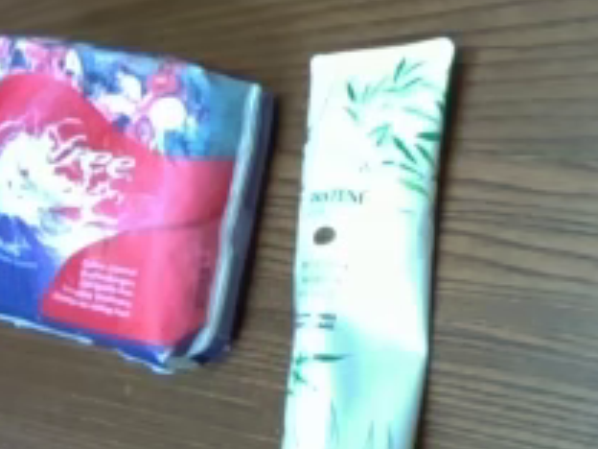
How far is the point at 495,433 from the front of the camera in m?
0.369

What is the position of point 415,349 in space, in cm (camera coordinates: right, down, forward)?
(4.8, 5.0, 37.9)

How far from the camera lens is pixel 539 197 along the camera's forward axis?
0.366 m

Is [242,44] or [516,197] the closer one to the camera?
[516,197]

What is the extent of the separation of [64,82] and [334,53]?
0.370 ft

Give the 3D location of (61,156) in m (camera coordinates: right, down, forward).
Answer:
(-0.093, -0.028, 0.413)

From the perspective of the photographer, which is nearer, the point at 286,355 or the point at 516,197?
the point at 516,197

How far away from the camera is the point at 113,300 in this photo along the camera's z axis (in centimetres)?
40.1

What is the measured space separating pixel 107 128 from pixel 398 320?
14.2cm

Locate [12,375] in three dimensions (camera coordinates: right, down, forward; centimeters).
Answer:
(-13.5, 7.3, 50.8)

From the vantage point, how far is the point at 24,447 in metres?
0.500

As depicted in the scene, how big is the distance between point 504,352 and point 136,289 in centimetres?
14.8

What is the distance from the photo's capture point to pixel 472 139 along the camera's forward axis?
38.4 cm

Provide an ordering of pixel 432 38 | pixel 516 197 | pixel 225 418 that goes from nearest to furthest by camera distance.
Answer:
pixel 516 197 → pixel 432 38 → pixel 225 418

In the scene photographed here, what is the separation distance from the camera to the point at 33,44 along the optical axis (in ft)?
1.434

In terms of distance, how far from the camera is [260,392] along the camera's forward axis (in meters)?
0.429

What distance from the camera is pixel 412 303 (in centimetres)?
37.7

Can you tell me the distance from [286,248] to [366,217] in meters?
0.064

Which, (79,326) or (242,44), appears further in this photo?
(242,44)

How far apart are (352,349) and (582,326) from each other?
0.296ft

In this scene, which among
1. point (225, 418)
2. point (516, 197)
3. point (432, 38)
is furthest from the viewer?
point (225, 418)

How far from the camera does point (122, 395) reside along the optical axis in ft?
1.544

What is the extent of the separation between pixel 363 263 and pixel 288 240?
62 mm
